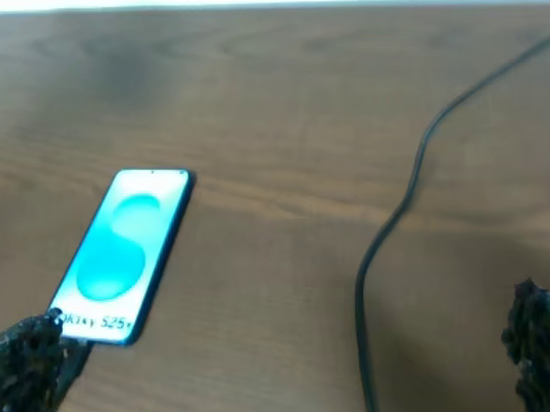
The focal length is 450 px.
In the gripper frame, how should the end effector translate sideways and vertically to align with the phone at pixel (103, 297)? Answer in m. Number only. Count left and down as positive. 0.12, 0.14
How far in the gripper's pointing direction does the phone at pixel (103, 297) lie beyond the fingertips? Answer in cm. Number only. 19
